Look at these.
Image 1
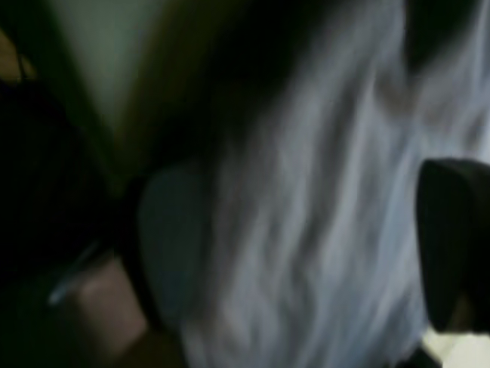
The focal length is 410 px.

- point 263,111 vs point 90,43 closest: Point 90,43
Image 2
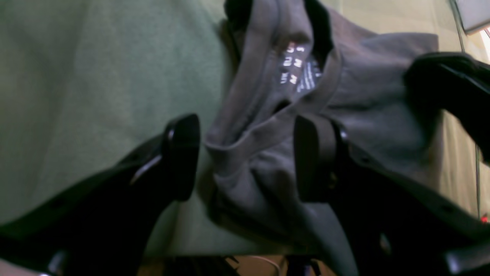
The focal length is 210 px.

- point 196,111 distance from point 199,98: 0.011 meters
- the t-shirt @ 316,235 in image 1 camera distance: 0.216 meters
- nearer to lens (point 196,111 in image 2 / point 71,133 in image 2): Point 71,133 in image 2
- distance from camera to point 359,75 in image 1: 0.210 meters
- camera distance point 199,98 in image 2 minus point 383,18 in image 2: -0.141 meters
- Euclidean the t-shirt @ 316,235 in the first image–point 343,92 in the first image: 0.075 meters
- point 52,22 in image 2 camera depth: 0.127 meters
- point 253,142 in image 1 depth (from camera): 0.154 meters
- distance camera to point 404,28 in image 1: 0.224 meters
